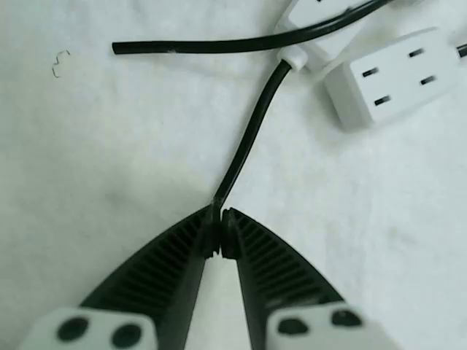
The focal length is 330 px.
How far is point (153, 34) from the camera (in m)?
0.141
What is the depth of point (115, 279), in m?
0.092
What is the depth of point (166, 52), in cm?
14.1
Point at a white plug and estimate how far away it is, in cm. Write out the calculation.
Pixel: (375, 87)
Edges: (382, 47), (409, 109)
Size in pixels = √((409 − 382)² + (109 − 47)²) = 68 px
True size ≈ 2.6 cm
Depth = focal length × true size / size in pixels = 330 × 2.6 / 68 = 12.6 cm
